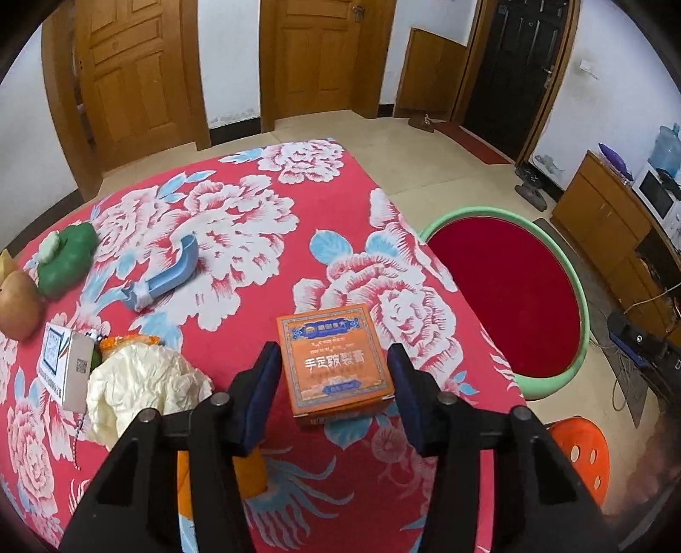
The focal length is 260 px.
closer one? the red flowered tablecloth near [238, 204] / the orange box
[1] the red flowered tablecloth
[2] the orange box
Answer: [2] the orange box
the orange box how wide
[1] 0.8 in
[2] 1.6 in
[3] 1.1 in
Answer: [2] 1.6 in
